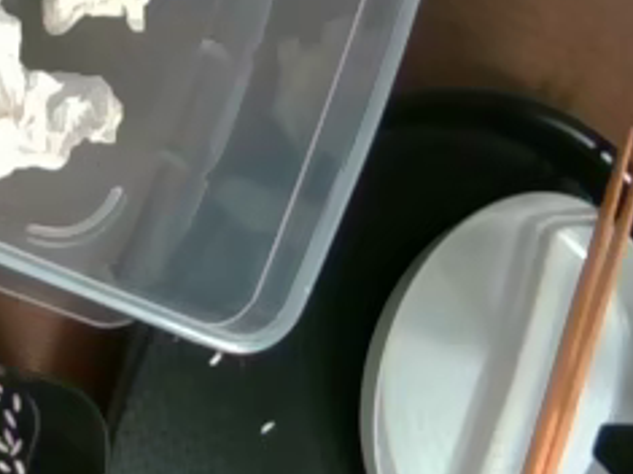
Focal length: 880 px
I'd like the distance from the camera to the surface at [127, 440]. [centimeters] A rough figure will do. Use a full sentence.
The distance from the camera to the surface at [127, 440] is 33 centimetres.
Give me the direct distance from the surface at [575, 76] to the surface at [292, 152]. [centimeters] A rough figure will do. Use a full sentence.
The Euclidean distance from the surface at [575, 76] to the surface at [292, 152] measures 25 centimetres.
Checking: how far is the surface at [292, 152] from my camera right now? [centimeters] A rough figure will do. Use a full sentence.
From the viewpoint of this photo, the surface at [292, 152] is 27 centimetres away.
Could you tell me how far apart the surface at [109, 22] and the surface at [127, 440] really are? [centimeters] A rough figure will do. Reply in plain English.
Straight-line distance, the surface at [109, 22] to the surface at [127, 440]: 16 centimetres.
From the camera, how far is the surface at [521, 214]? [centimeters] A rough figure will do. Use a full sentence.
Judging by eye, the surface at [521, 214] is 43 centimetres from the camera.
